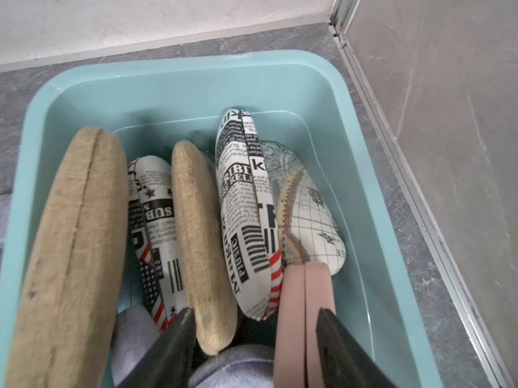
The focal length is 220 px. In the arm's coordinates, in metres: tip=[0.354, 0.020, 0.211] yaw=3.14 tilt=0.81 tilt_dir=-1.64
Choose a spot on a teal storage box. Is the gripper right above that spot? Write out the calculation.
Teal storage box: pixel (175, 67)
Where the gripper would land: (256, 309)
Gap right in the picture ≈ -0.062 m
Gap up in the picture ≈ 0.155 m
Picture right, in the arm's axes = (cos(yaw), sin(yaw)) = (cos(3.14), sin(3.14)) = (-1.000, 0.002)
Picture up, in the arm's axes = (-sin(yaw), cos(yaw)) = (-0.002, -1.000)
Move = gap right × picture right + gap up × picture up = -0.062 × (-1.000, 0.002) + 0.155 × (-0.002, -1.000) = (0.062, -0.155) m
Target = tip + move = (0.354, 0.020) + (0.062, -0.155) = (0.416, -0.135) m
Length of the move = √(0.062² + (-0.155)²) = 0.167 m
Lined up (within 0.02 m)? 0.167 ≥ 0.02, so no
